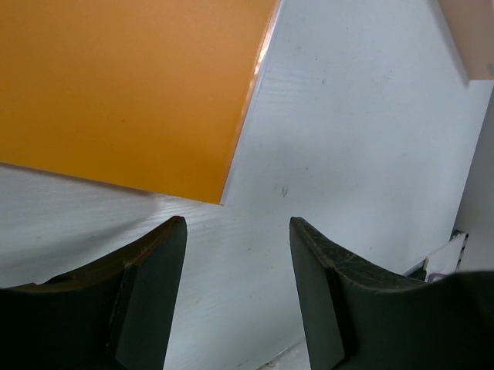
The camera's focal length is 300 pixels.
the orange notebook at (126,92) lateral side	left
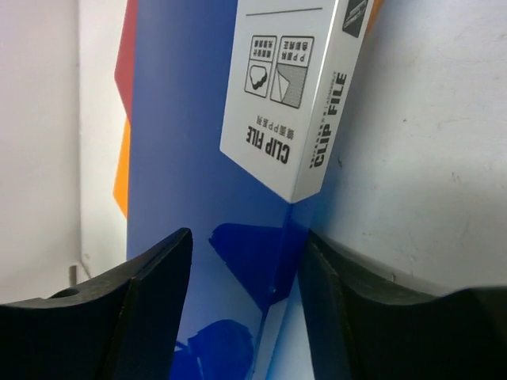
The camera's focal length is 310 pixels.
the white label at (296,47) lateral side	right
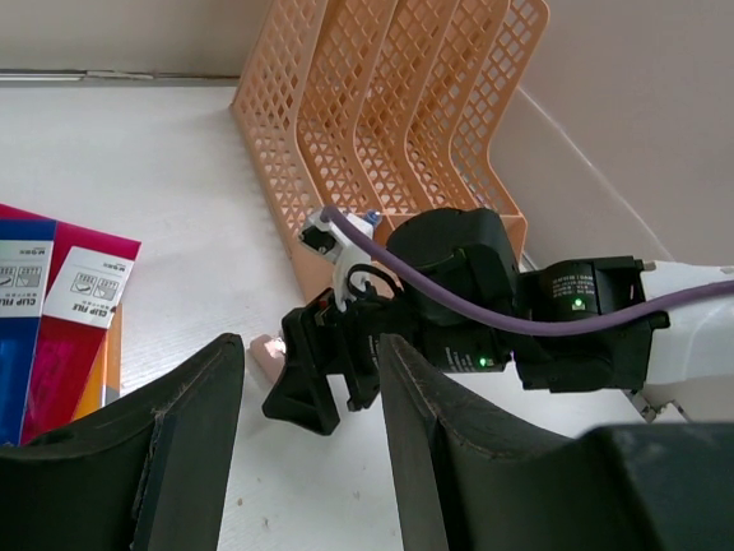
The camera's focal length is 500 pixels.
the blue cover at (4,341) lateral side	left
